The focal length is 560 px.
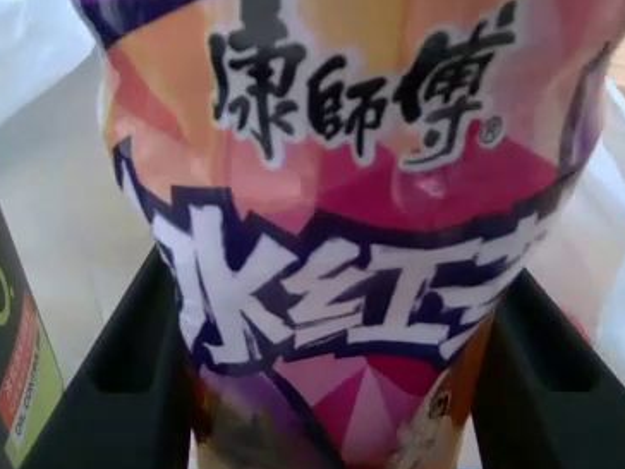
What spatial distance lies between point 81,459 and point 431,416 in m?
0.050

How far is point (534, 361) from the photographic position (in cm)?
8.9

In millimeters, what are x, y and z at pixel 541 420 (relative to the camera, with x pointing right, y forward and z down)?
(31, 75, 25)

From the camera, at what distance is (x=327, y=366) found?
73 mm

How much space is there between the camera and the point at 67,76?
182mm

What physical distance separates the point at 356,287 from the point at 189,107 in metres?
0.027

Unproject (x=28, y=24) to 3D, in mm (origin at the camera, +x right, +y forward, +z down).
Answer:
(-89, 169, -65)

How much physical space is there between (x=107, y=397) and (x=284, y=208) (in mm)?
41

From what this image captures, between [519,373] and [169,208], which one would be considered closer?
[169,208]

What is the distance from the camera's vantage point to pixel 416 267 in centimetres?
6.3

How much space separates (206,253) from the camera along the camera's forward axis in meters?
0.063

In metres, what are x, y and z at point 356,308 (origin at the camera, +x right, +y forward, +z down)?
(0.005, 0.067, 0.009)

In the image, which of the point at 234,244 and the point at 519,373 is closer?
the point at 234,244

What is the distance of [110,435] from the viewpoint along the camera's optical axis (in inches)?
2.79

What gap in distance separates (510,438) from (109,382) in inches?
2.41

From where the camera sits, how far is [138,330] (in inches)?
3.56

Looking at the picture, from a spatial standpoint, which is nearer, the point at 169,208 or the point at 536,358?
the point at 169,208

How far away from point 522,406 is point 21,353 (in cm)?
12.4

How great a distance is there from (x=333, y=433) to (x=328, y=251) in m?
0.033

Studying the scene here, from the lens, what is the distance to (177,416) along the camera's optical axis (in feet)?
0.272

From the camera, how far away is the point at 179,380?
85 mm
